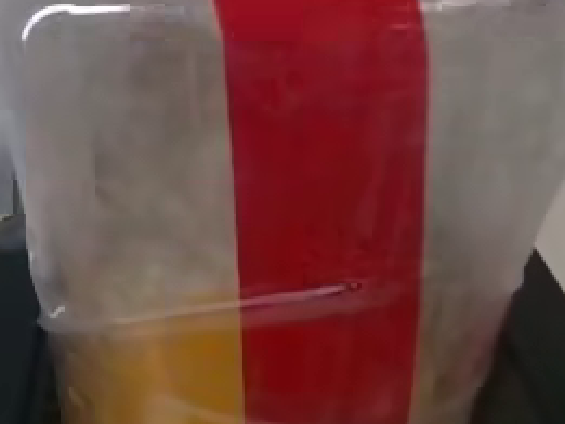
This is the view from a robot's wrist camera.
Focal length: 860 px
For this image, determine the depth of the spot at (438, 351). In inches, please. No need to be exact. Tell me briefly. Around 3 inches.
